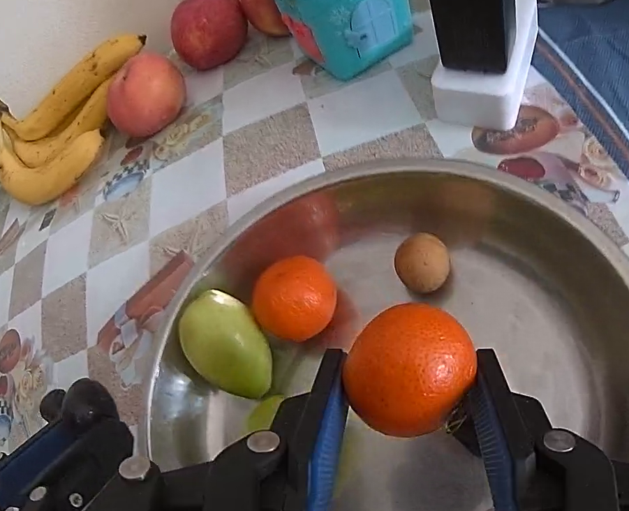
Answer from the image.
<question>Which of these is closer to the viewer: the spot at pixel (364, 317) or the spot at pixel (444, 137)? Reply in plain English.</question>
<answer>The spot at pixel (364, 317), by the look of it.</answer>
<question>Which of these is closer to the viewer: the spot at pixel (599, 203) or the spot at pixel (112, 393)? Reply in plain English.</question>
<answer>The spot at pixel (599, 203), by the look of it.</answer>
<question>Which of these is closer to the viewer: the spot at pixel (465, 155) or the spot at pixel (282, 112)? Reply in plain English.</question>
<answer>The spot at pixel (465, 155), by the look of it.</answer>
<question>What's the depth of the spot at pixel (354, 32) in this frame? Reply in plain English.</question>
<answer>About 25.3cm.</answer>
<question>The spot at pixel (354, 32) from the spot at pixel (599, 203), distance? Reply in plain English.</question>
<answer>About 18.5cm apart.</answer>
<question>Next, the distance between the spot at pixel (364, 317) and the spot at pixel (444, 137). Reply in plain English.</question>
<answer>About 11.6cm.</answer>
